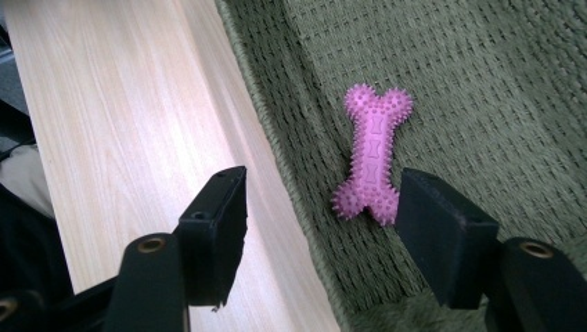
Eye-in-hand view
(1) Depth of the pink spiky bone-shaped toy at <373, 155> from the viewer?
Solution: 24.5 centimetres
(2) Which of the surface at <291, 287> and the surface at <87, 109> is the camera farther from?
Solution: the surface at <87, 109>
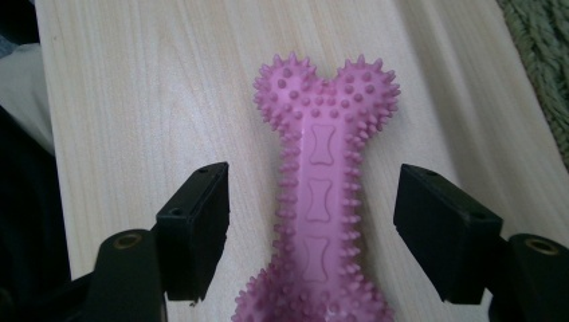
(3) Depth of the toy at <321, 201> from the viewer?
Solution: 10.7 centimetres
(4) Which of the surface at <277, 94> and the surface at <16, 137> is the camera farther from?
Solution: the surface at <16, 137>
